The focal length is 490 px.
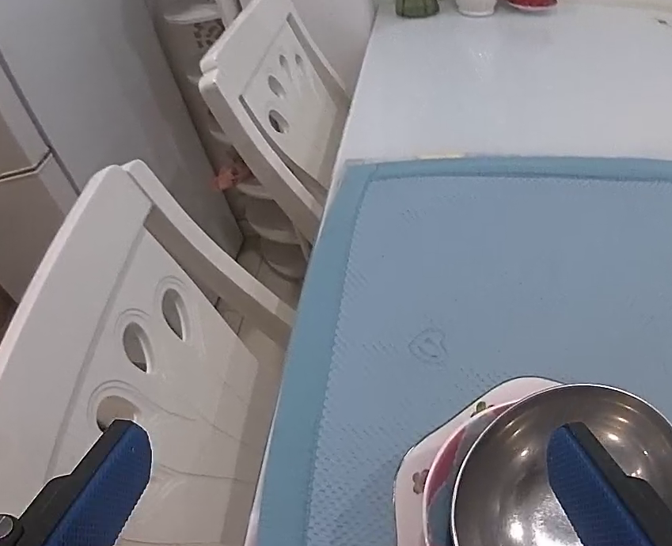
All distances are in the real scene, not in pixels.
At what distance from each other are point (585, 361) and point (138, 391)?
0.36m

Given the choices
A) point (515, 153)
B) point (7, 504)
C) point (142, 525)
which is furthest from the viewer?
point (515, 153)

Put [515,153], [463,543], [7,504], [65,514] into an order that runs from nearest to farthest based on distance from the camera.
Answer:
[65,514] → [463,543] → [7,504] → [515,153]

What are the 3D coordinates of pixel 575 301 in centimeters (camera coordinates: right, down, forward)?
(20.5, 2.4, 38.0)

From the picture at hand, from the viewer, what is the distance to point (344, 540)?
298mm

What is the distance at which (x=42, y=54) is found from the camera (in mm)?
723

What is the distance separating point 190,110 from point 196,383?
38.35 inches

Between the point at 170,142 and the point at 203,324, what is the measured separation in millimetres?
847

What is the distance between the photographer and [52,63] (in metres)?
0.75

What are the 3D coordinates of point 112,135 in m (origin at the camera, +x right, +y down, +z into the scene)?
(-0.485, -0.301, 0.953)

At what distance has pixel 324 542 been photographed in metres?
0.30

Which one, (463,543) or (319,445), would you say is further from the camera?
(319,445)

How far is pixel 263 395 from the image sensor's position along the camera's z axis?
511mm

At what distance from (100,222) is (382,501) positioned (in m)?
0.31

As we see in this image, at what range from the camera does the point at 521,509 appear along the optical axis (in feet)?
0.65

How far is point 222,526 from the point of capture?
39.6 centimetres

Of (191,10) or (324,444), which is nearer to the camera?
(324,444)

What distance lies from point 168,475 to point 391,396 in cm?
20.2

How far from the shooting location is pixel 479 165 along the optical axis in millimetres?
511

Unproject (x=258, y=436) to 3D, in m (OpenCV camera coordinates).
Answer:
(-0.081, 0.170, 0.483)

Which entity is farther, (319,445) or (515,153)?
(515,153)

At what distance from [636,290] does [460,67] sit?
1.574 feet

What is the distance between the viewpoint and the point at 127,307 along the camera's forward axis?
38.4 cm
